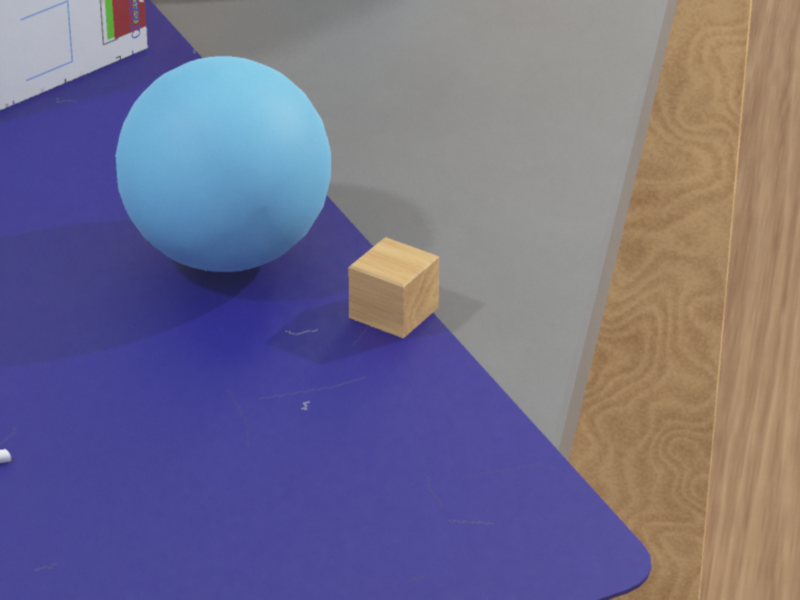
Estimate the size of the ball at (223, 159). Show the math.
Physical size ≈ 6.6 cm
Opposite edges: (223, 56), (223, 271)
Size in pixels = 271 - 56 = 215 px
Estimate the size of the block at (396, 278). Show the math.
Physical size ≈ 2.7 cm
Opposite edges: (379, 328), (408, 246)
Size in pixels = √((408 - 379)² + (328 - 246)²) = 87 px
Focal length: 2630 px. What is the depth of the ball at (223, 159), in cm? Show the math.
Depth = focal length × physical size / size in pixels = 2630 × 6.6 / 215 = 80.7 cm
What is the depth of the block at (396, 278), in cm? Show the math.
Depth = focal length × physical size / size in pixels = 2630 × 2.7 / 87 = 81.6 cm
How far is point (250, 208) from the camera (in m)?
0.789
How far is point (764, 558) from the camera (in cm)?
179.9
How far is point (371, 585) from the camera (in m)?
0.704
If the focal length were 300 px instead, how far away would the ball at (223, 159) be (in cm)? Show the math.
Depth = focal length × physical size / size in pixels = 300 × 6.6 / 215 = 9.2 cm
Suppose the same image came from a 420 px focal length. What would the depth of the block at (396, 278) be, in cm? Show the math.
Depth = focal length × physical size / size in pixels = 420 × 2.7 / 87 = 13.0 cm
